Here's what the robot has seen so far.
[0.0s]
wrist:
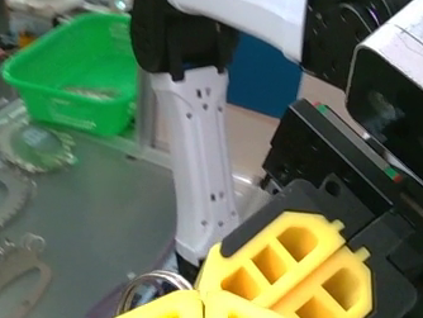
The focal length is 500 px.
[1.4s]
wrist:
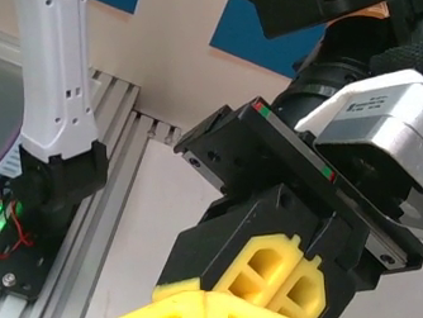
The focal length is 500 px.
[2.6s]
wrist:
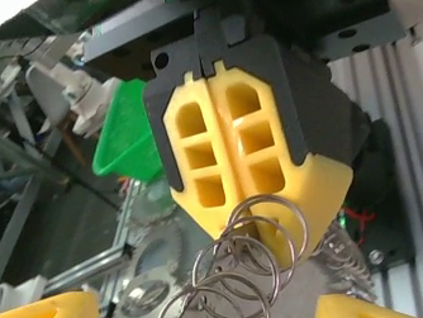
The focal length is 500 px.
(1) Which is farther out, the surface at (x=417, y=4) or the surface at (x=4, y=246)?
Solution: the surface at (x=4, y=246)
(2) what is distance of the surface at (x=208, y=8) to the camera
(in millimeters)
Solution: approx. 149 mm
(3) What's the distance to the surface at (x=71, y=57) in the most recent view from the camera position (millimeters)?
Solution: approx. 1356 mm
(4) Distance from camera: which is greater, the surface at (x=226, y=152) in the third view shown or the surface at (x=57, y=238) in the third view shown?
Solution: the surface at (x=57, y=238) in the third view shown
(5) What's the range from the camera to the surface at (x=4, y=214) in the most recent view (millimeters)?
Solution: approx. 3735 mm
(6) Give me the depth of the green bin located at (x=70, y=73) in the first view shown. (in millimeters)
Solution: approx. 1080 mm
